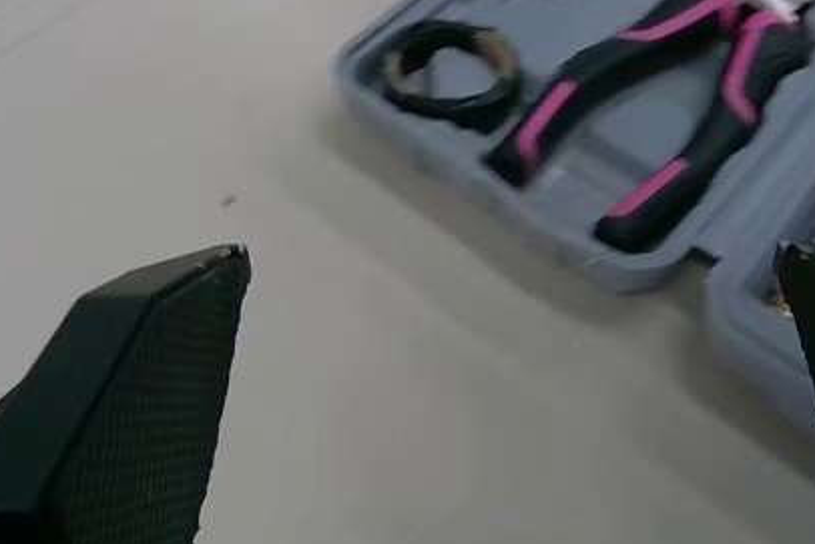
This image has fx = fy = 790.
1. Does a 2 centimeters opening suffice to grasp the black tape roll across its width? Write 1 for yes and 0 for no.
0
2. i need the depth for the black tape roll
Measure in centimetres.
Approx. 22.9 centimeters.
